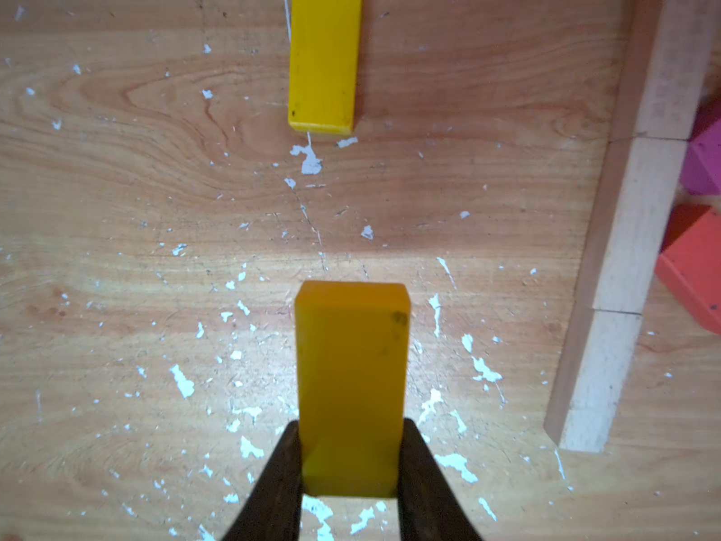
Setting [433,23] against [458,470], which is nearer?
[433,23]

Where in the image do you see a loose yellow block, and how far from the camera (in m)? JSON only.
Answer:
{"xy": [324, 65], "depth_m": 0.129}

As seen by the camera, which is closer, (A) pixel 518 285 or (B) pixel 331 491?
(B) pixel 331 491

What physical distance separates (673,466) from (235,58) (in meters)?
0.324

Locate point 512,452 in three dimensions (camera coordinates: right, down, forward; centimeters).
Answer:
(9.1, 10.2, 18.8)

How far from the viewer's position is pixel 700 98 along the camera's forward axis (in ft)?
0.475

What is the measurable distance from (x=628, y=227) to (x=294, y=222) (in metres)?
0.160

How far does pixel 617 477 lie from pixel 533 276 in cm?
13.5

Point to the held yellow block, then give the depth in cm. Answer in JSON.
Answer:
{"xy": [352, 374], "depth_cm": 7.6}

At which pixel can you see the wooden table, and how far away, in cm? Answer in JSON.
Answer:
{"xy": [69, 234], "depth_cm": 15.9}

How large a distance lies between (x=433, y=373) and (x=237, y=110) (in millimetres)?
167

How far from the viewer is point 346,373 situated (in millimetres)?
76

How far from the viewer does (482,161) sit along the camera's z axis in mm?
151

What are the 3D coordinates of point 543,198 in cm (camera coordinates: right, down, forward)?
(9.2, -3.4, 15.5)

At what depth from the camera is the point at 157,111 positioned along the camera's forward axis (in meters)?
0.146

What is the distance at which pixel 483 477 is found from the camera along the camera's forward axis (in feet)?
0.629

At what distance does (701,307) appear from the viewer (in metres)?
0.156

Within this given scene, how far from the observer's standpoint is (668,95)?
13.2cm

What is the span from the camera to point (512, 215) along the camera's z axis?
0.157 meters

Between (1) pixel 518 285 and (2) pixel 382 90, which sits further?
(1) pixel 518 285

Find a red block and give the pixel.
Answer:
(719,277)
